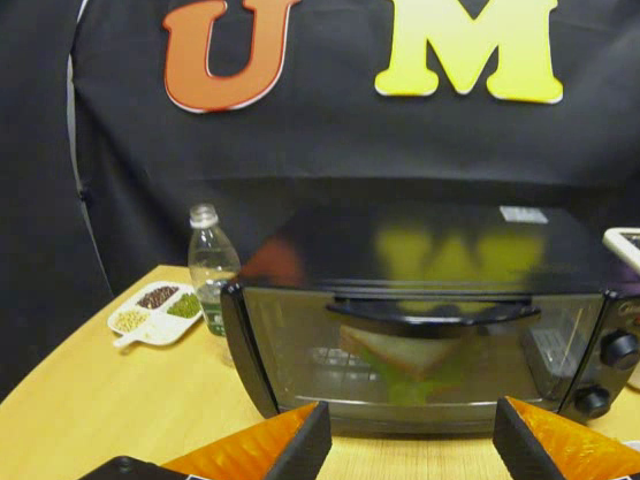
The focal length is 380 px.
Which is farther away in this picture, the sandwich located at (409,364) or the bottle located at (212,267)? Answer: The bottle
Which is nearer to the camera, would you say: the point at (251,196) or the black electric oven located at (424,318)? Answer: The black electric oven located at (424,318)
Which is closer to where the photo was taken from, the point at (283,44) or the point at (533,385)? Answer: The point at (533,385)
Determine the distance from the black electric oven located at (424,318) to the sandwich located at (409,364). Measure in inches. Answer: 2.6 inches
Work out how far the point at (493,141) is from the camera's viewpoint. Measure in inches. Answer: 21.7 inches
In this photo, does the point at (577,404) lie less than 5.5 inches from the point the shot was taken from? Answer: No
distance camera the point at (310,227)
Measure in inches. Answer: 14.0 inches
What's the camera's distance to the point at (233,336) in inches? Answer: 10.7 inches
